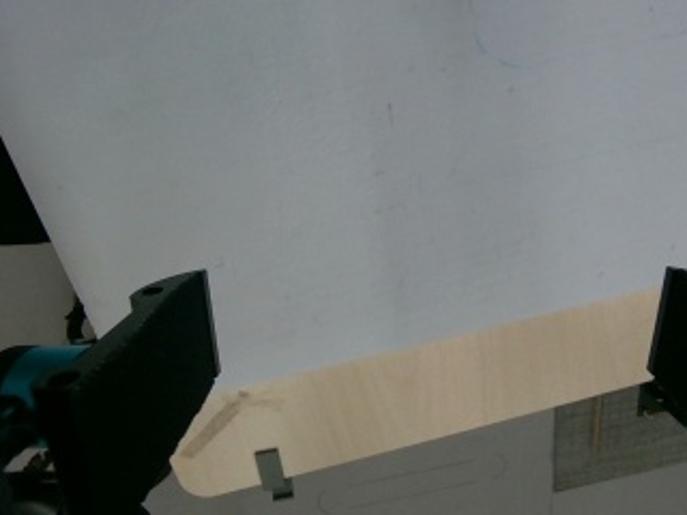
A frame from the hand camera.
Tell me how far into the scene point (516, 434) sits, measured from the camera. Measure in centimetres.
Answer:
roughly 125.4 centimetres
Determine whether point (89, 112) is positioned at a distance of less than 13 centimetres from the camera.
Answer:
no
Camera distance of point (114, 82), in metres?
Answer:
roughly 0.298 metres
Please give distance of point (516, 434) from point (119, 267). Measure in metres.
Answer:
roughly 1.215 metres
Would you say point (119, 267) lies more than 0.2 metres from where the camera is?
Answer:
yes
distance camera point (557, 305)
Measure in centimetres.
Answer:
roughly 38.6 centimetres
